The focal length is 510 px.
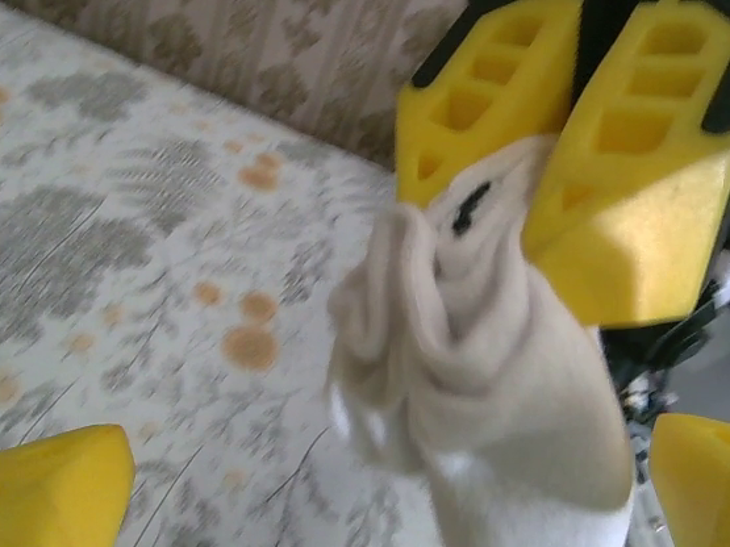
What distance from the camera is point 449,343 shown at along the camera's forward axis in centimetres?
6.6

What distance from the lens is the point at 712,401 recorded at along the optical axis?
55.0 centimetres

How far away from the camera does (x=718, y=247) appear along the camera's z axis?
3.46 inches

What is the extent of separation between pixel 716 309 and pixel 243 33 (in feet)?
1.877

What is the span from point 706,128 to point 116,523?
0.117 metres

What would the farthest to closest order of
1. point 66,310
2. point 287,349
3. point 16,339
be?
point 287,349, point 66,310, point 16,339

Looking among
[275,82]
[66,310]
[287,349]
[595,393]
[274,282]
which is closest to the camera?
[595,393]

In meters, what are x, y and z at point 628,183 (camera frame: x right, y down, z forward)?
(0.038, -0.013, 0.072)

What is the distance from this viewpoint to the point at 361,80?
634 millimetres

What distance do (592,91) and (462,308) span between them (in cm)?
4.6

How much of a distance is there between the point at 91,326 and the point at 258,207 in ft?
0.657

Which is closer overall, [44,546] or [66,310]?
[44,546]

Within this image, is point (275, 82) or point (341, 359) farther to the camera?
point (275, 82)

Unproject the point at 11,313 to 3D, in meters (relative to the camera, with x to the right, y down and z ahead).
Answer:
(-0.211, 0.024, 0.308)

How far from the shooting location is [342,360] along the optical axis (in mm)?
75

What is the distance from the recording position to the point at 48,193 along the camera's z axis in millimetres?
389

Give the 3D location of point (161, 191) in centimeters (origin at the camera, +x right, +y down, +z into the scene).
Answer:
(-17.7, -7.1, 44.5)

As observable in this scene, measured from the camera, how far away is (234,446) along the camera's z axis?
0.305 m

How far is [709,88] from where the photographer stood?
7.6 cm

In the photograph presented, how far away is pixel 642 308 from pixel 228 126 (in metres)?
0.555

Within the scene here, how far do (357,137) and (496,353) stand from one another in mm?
649

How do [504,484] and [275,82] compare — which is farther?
[275,82]

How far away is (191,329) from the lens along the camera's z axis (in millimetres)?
352
